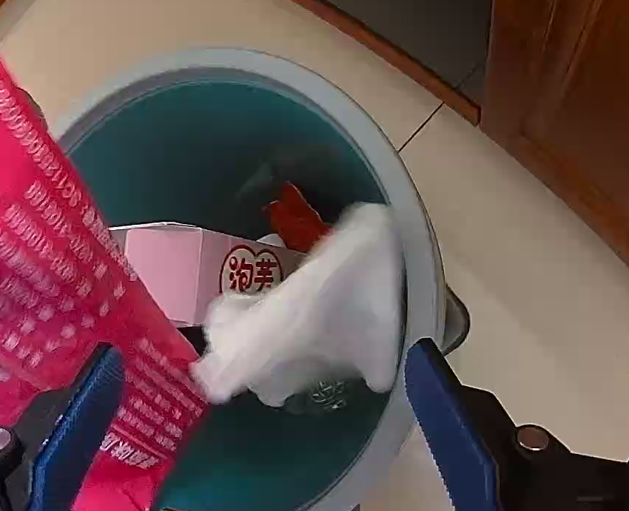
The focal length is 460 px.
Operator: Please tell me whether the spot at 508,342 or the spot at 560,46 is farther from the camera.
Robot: The spot at 508,342.
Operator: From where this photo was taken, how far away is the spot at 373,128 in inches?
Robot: 6.4 in.
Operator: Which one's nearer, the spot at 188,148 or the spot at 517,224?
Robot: The spot at 188,148.
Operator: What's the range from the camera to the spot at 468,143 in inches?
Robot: 21.3 in.
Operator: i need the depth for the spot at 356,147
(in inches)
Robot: 6.7 in.
